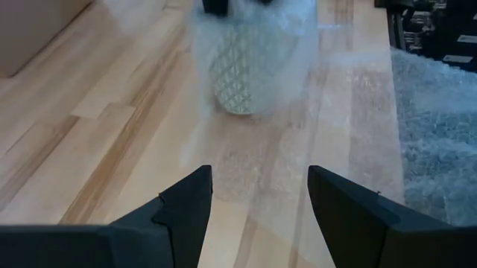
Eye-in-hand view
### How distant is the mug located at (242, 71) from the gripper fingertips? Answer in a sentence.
Right now, the mug located at (242, 71) is 0.154 meters from the gripper tips.

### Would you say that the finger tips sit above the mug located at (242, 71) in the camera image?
No.

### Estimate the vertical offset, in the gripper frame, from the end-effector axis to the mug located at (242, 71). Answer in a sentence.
The TCP, moving up or down in the gripper's frame to center on the mug located at (242, 71), needs to go 0.035 meters up.

